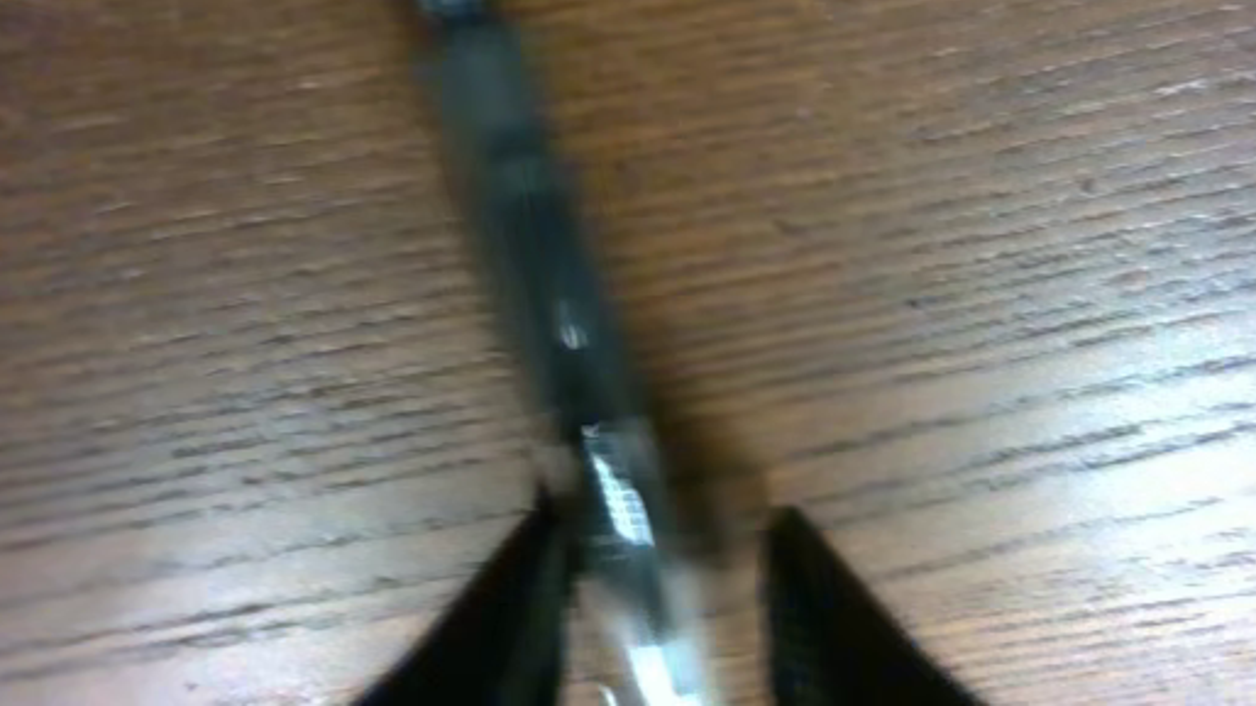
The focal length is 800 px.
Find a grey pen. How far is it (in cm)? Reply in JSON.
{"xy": [516, 191], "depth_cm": 8.2}
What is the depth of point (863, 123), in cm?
8.2
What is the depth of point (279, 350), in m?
0.087
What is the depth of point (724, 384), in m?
0.091
